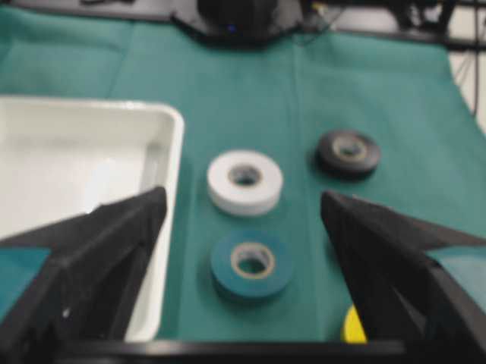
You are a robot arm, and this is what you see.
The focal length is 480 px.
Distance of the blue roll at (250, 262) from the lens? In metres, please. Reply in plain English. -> The blue roll at (250, 262) lies at roughly 0.440 metres from the camera.
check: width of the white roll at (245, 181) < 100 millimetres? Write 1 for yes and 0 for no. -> 1
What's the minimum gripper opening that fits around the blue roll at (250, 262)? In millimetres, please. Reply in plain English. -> Edge to edge, the blue roll at (250, 262) spans 70 millimetres.
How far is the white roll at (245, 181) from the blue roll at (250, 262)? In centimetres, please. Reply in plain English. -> The distance from the white roll at (245, 181) to the blue roll at (250, 262) is 10.1 centimetres.
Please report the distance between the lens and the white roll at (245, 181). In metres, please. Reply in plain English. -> Looking through the camera, the white roll at (245, 181) is about 0.510 metres away.
